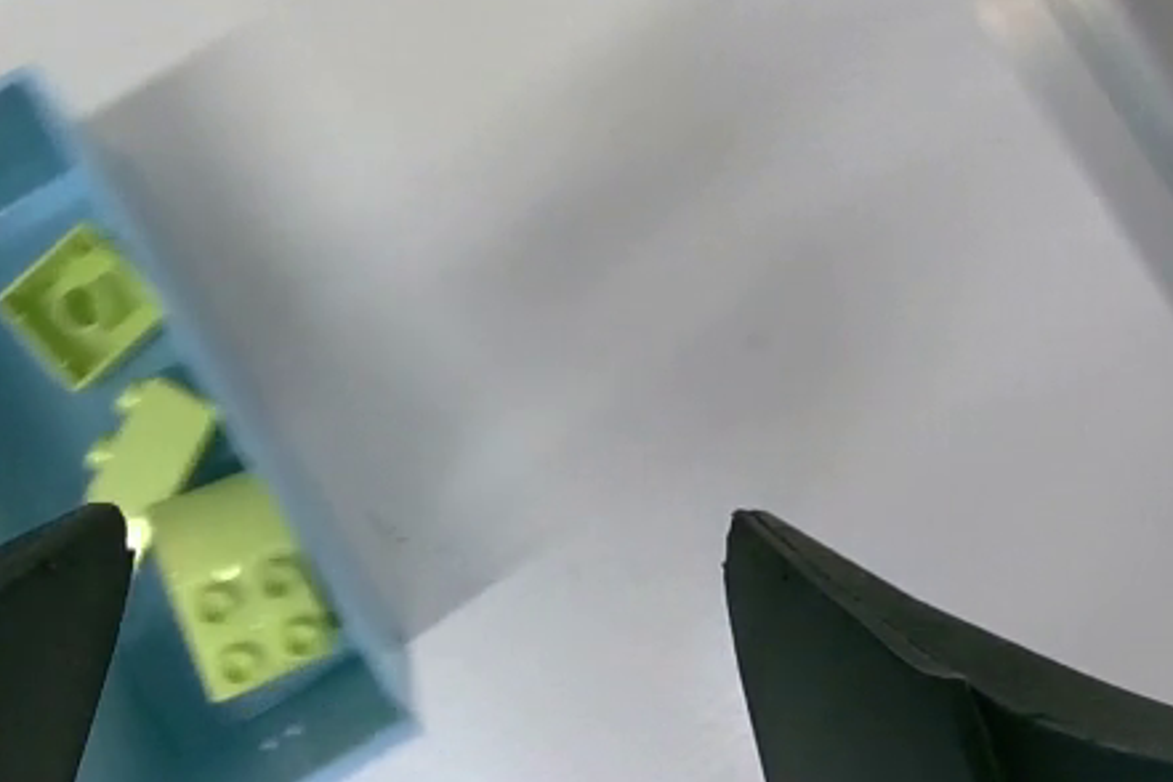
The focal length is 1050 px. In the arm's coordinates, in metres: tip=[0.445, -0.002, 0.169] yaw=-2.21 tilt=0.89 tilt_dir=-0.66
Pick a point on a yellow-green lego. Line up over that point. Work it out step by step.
Yellow-green lego: at (81, 304)
Where the gripper would land: (433, 476)
Gap right in the image ≈ -0.092 m
Gap up in the image ≈ 0.046 m
Image right, in the arm's axes = (cos(yaw), sin(yaw)) = (cos(-2.21), sin(-2.21)) = (-0.597, -0.803)
Image up, in the arm's axes = (-sin(yaw), cos(yaw)) = (0.803, -0.597)
Move = gap right · image right + gap up · image up = -0.092 · (-0.597, -0.803) + 0.046 · (0.803, -0.597) = (0.092, 0.046) m
Target = tip + move = (0.445, -0.002) + (0.092, 0.046) = (0.537, 0.044) m
Distance to move = √(0.092² + 0.046²) = 0.103 m
Lined up already (within 0.02 m)? 0.103 ≥ 0.02, so no
